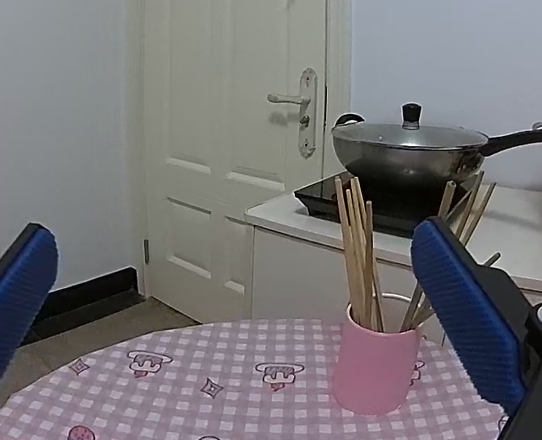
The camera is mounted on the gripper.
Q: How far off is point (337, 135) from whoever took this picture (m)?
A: I'd say 0.845 m.
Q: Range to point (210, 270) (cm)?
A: Somewhere near 170.9 cm.
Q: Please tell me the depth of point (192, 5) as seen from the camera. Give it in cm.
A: Maybe 143.4 cm.
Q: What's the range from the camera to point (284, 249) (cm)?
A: 80.5 cm, roughly.
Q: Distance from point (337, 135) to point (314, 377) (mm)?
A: approx 492 mm
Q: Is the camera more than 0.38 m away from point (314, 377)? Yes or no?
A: yes
